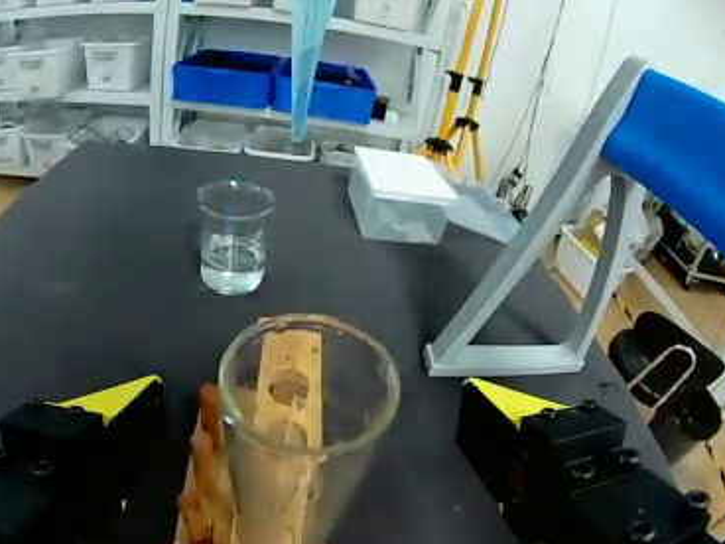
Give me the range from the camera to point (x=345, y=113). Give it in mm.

1619 millimetres.

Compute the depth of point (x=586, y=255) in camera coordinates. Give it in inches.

76.0 inches.

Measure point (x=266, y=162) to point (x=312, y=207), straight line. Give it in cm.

14.3 centimetres.

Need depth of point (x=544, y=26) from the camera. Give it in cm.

194.3 centimetres.

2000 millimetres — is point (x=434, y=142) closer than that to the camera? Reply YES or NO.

YES.

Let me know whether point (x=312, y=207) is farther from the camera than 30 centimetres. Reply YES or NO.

YES.

